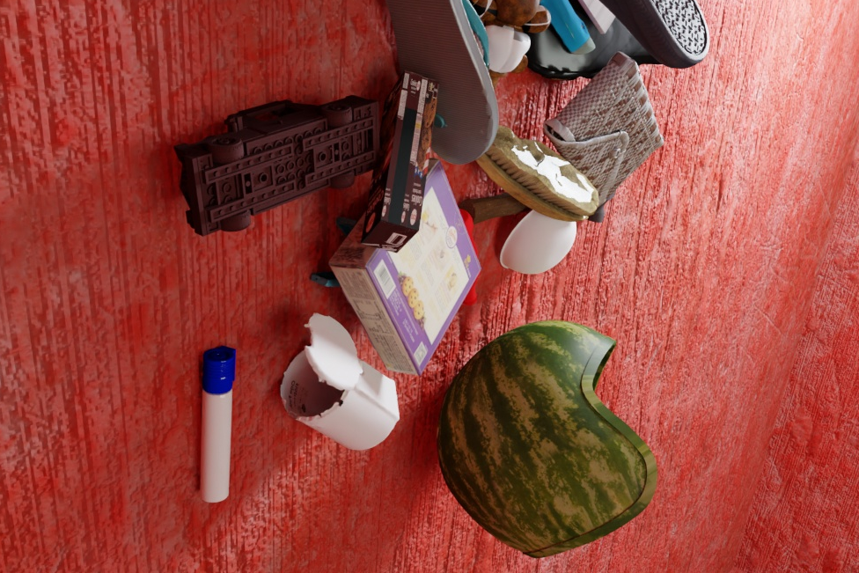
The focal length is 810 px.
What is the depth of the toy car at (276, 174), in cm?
59.4
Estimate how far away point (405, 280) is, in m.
0.726
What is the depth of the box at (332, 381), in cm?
71.6
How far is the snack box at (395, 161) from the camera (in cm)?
66.9
